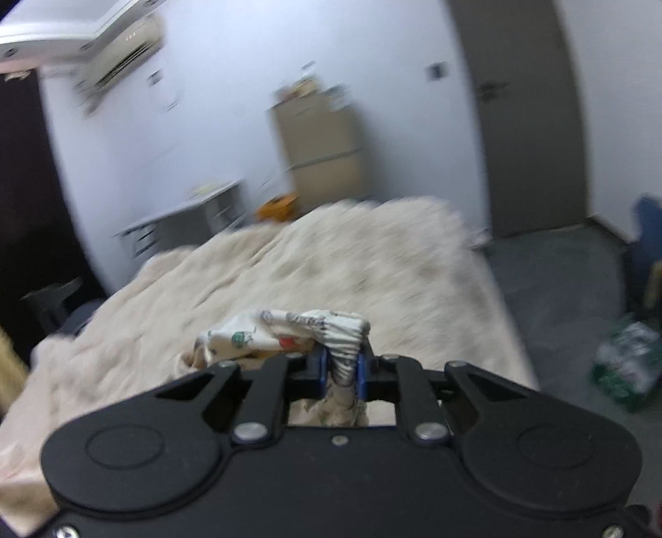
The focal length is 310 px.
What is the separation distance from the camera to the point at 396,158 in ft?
5.710

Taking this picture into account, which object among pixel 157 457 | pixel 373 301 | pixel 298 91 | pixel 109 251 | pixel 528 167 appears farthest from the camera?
pixel 109 251

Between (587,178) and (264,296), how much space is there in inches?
82.78

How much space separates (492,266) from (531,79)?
3.835 ft

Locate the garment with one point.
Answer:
(290, 331)

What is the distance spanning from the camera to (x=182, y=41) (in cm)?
152.5

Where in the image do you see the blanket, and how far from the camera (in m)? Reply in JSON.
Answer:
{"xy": [331, 257], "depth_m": 0.586}

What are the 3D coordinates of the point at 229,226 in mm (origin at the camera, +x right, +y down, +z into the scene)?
(-711, -283, 1837)

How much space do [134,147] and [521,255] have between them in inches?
115.76

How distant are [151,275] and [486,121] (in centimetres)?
192.3

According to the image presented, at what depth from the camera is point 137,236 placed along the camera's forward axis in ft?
6.632

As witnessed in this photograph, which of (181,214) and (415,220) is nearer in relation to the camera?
(415,220)

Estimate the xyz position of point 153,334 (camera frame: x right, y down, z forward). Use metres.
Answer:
(-0.472, 0.157, 0.654)

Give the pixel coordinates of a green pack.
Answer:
(625,364)

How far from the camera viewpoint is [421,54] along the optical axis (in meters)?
1.417

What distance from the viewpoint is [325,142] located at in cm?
140.7

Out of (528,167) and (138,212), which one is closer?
(528,167)

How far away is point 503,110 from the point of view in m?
1.448

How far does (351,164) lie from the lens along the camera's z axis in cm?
144.5

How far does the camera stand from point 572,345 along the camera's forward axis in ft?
2.977
